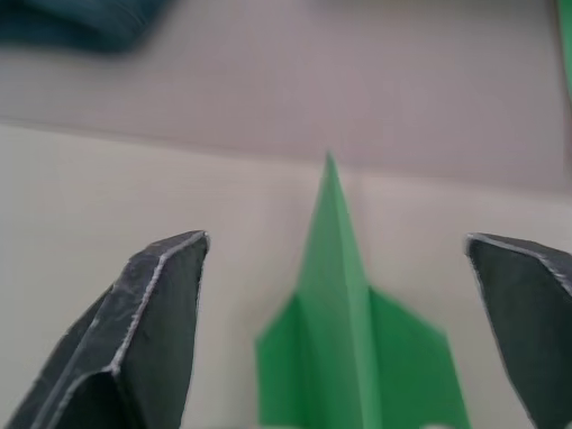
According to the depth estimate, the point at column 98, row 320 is 6.6 centimetres from the camera.
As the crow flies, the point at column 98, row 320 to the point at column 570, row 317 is 7.1 centimetres.
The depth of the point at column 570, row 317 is 6.5 centimetres.
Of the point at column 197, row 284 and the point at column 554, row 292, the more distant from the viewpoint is the point at column 197, row 284.
